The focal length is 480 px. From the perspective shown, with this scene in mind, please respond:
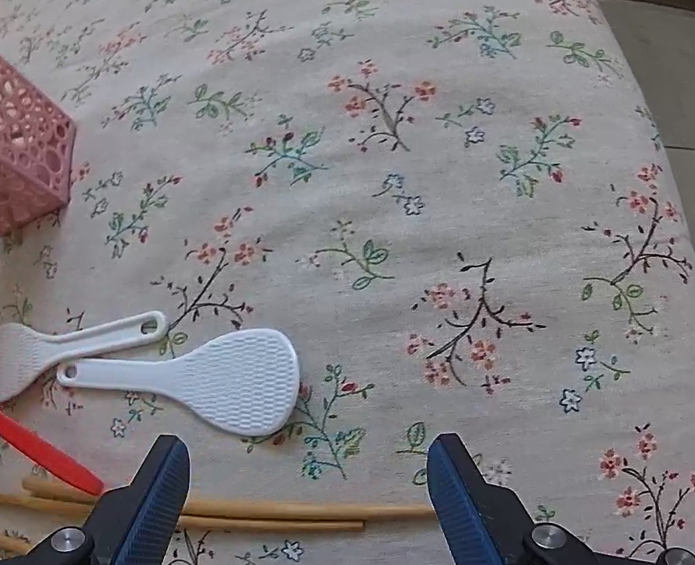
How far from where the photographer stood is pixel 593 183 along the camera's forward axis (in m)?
0.193

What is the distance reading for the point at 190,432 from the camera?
196 millimetres

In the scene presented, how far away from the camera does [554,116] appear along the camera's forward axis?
0.679ft

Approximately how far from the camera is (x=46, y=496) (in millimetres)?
199

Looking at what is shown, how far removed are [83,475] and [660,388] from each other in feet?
0.863

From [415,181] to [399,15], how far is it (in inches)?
4.50

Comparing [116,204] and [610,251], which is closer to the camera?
[610,251]

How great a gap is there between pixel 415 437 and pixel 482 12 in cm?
22.9

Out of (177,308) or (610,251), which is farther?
(177,308)

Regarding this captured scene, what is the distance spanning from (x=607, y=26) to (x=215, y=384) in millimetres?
298

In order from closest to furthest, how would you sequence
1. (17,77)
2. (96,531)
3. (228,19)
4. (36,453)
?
(96,531), (36,453), (17,77), (228,19)

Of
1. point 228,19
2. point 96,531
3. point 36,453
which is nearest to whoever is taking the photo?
point 96,531

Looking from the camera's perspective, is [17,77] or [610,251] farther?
[17,77]

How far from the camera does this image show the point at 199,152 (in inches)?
9.51

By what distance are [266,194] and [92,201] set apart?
11.1 cm

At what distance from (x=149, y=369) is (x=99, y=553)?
153 millimetres

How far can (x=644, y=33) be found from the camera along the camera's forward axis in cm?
58.7

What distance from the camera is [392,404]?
185 mm

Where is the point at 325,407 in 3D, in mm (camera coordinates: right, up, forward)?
(-9, -51, 189)

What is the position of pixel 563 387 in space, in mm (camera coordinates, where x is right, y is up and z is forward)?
(87, -40, 173)

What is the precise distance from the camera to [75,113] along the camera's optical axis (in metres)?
0.280

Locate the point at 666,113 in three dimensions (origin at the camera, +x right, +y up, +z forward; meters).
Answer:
(0.456, 0.249, 0.538)

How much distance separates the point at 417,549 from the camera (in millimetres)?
165
